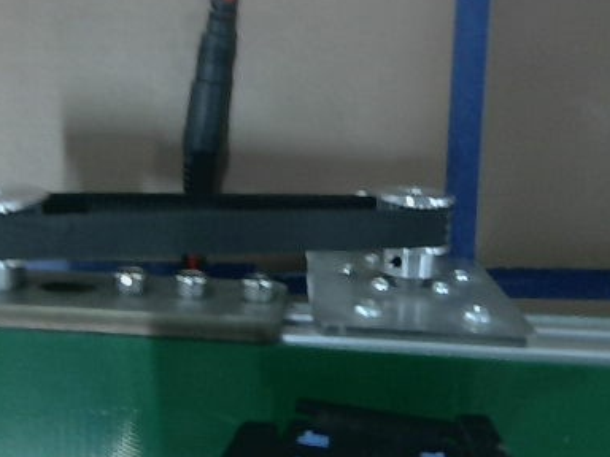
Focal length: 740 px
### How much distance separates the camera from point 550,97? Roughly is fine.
About 22 centimeters

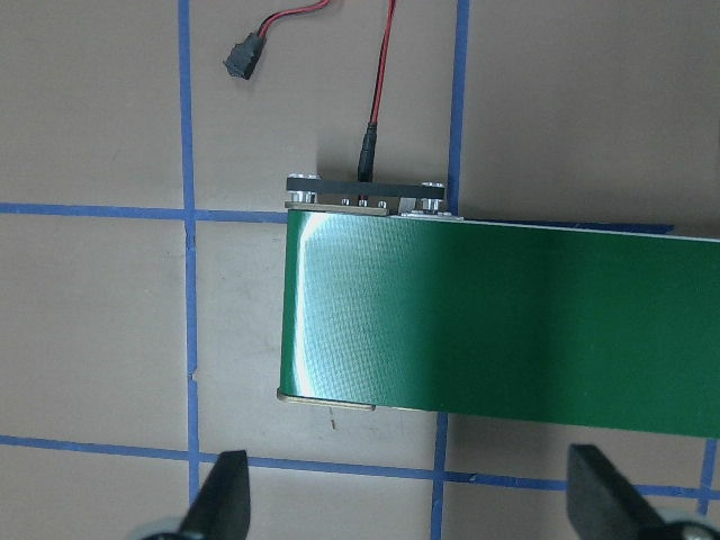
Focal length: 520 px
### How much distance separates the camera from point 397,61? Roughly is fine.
About 44 centimeters

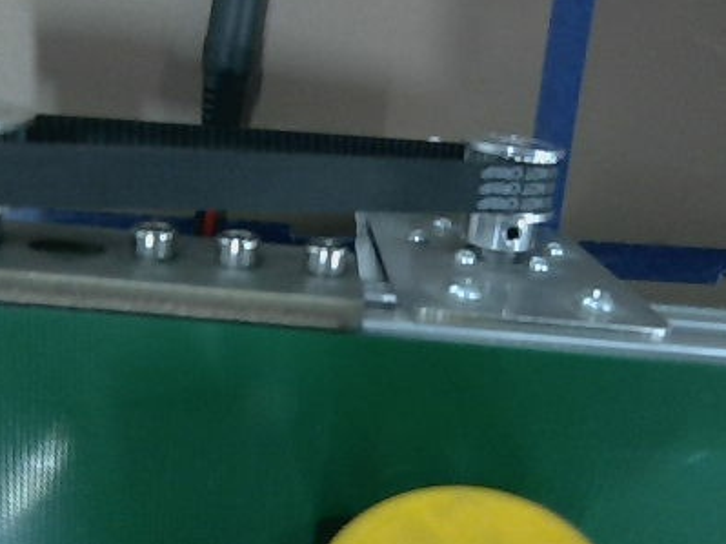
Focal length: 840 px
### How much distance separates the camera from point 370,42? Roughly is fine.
About 19 centimeters

